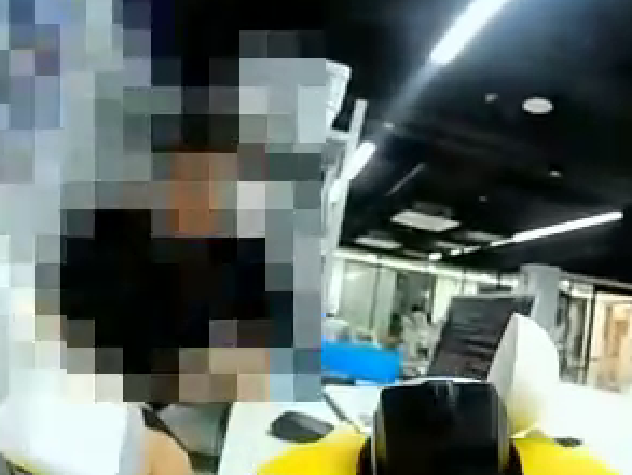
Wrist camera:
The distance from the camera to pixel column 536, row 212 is 4.88 m.
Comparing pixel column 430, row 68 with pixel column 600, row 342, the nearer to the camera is pixel column 430, row 68.
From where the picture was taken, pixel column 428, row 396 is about 0.10 m away.
